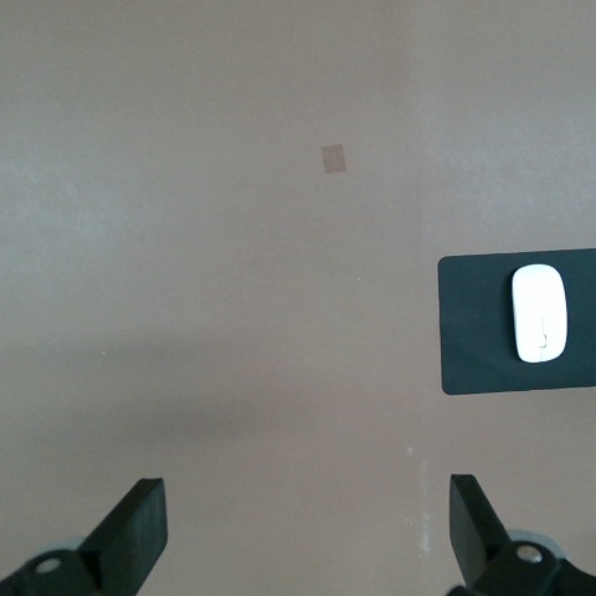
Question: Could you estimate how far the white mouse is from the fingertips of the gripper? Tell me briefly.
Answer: 44.4 cm.

